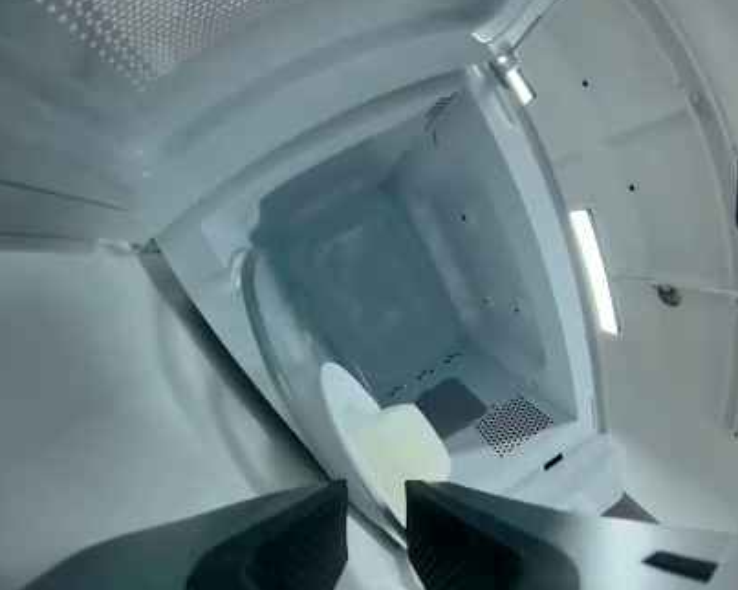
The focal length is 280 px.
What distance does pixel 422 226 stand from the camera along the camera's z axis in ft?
1.244

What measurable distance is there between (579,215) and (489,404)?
2.687m

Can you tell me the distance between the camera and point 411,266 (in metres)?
0.416

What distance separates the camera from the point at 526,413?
0.783 feet

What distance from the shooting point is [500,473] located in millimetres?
193

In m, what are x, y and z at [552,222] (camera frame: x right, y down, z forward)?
(0.121, -0.052, 0.164)

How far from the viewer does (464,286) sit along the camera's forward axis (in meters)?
0.373

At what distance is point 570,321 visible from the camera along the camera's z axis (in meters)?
0.177

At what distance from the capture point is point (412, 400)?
1.193 feet

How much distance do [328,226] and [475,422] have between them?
1.051ft

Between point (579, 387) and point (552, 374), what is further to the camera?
point (552, 374)

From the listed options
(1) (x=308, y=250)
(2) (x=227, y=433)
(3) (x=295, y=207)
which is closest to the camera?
(2) (x=227, y=433)

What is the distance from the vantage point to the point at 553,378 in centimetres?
21.6

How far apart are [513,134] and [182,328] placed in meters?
0.240

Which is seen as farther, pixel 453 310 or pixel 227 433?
pixel 453 310

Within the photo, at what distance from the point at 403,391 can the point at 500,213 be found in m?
0.296

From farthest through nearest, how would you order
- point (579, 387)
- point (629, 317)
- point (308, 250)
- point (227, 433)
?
point (629, 317) → point (308, 250) → point (579, 387) → point (227, 433)

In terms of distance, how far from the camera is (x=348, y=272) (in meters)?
0.409

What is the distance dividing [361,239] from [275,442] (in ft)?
0.992

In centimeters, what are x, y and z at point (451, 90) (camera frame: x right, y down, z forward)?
(4.8, -12.6, 14.7)

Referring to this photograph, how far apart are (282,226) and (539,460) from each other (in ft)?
1.274

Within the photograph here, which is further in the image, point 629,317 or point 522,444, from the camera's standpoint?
point 629,317

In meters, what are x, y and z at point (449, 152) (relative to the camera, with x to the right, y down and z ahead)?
(0.063, -0.116, 0.210)
